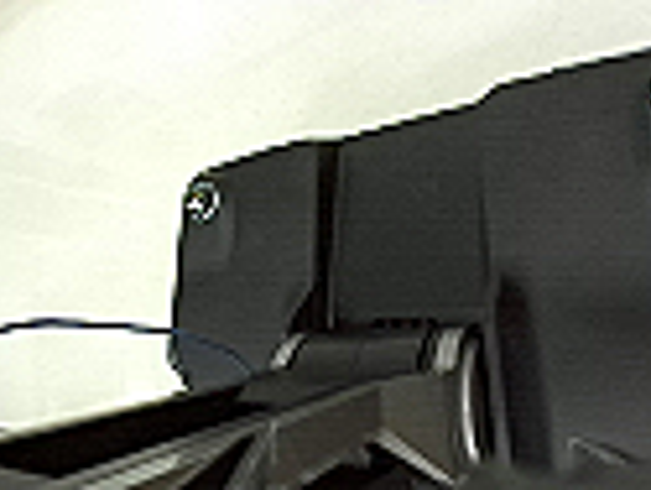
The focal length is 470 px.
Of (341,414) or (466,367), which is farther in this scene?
(466,367)

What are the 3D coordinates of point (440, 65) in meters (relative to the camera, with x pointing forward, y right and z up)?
(0.782, 0.193, 0.303)

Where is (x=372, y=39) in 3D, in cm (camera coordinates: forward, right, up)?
(85.8, 8.6, 37.8)

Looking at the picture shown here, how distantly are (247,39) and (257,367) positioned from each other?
75.9 centimetres

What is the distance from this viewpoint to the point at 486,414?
353 mm

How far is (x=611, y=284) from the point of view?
1.210 feet

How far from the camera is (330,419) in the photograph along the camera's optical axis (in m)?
0.238

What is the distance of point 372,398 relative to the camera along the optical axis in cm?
27.2

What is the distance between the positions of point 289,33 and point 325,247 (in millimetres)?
605

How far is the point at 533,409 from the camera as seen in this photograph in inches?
14.57

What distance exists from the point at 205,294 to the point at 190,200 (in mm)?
130

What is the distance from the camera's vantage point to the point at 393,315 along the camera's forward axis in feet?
1.608

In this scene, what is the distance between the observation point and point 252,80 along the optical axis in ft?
3.277

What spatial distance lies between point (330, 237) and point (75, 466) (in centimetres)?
36.5

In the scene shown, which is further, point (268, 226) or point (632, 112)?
point (268, 226)

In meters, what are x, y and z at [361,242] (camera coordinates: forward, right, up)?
(0.540, 0.042, 0.003)

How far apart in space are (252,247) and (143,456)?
41.1cm

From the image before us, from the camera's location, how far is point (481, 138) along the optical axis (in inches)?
17.51

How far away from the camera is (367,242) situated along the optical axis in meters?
0.536

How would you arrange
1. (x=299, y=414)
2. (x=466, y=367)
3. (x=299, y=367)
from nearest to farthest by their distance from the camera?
(x=299, y=414)
(x=466, y=367)
(x=299, y=367)

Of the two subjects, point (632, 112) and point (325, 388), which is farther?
point (632, 112)

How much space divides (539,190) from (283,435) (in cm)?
31.7

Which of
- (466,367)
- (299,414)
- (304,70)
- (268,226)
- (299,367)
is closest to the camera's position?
(299,414)
